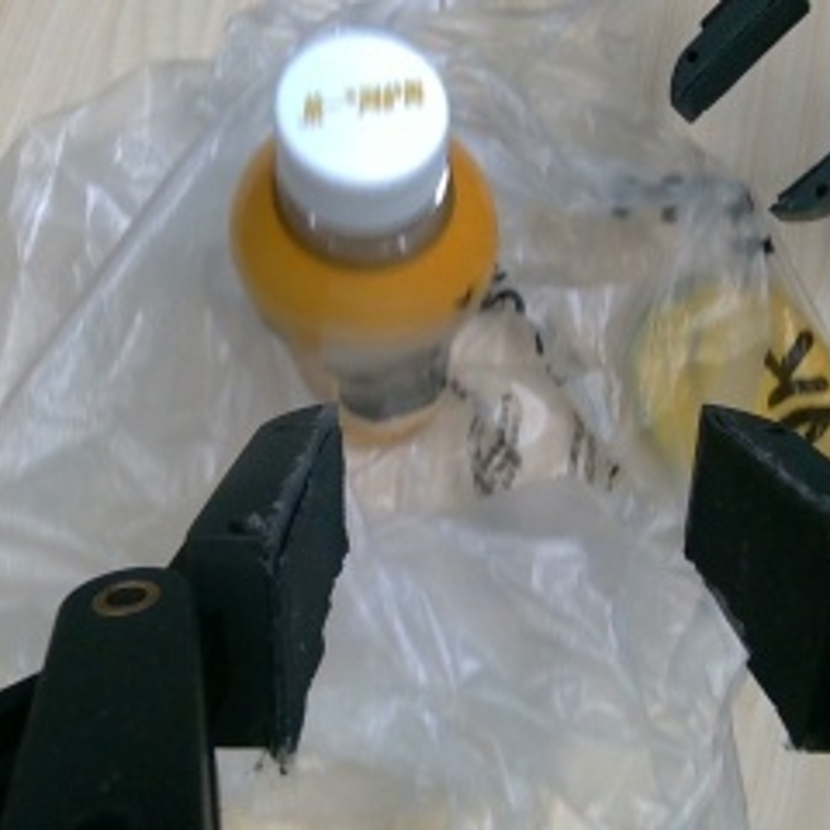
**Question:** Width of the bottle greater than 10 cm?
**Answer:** Nope.

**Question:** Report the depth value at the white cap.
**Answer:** The white cap has a depth from the camera of 12.4 cm.

